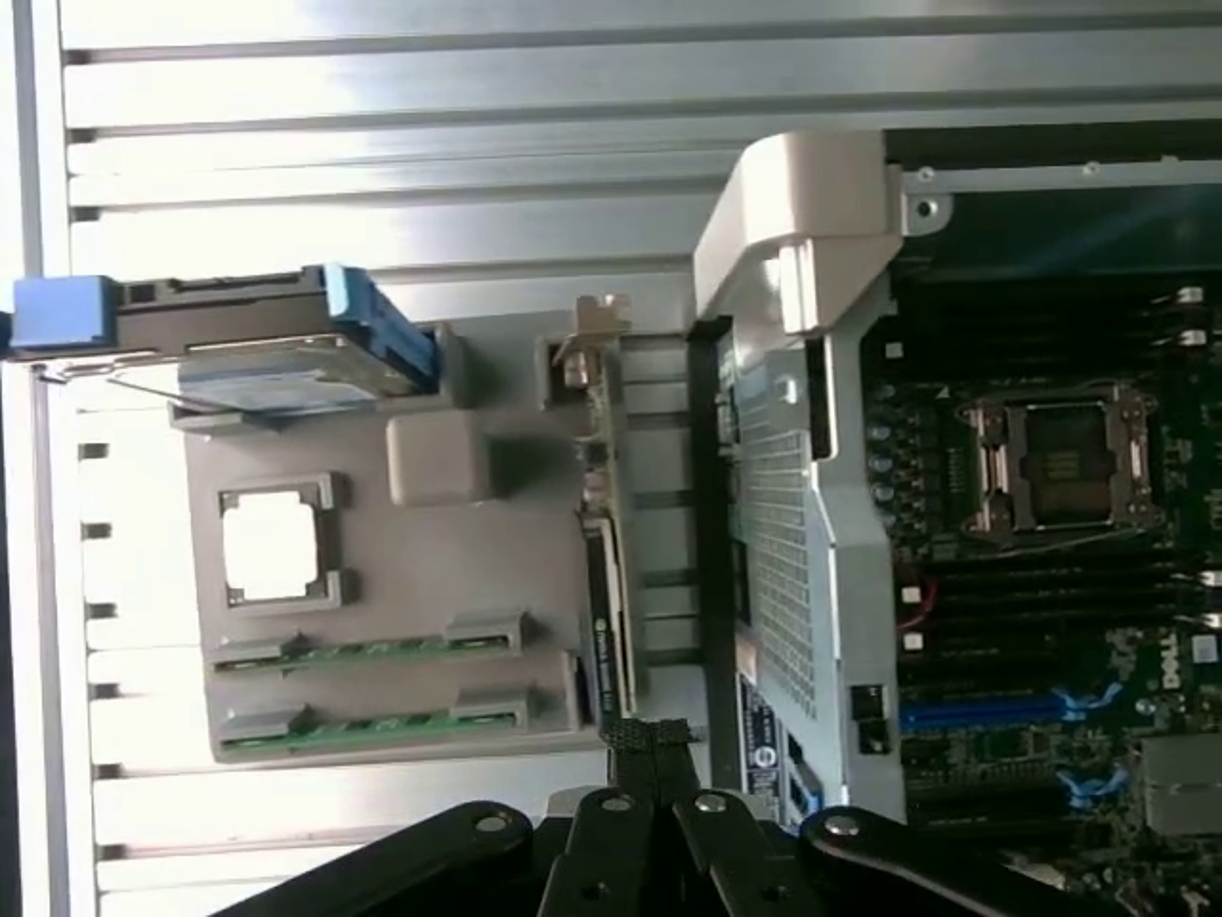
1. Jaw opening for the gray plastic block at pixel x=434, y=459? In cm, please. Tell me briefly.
Approximately 3.1 centimeters.
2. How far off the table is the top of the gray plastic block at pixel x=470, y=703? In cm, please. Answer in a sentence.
It reaches 2.8 centimeters.
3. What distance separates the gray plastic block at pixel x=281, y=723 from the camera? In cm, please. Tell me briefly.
Roughly 34.5 centimeters from the viewpoint.
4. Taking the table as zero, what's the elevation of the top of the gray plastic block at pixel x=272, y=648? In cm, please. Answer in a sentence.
Its top is 3.2 centimeters up.
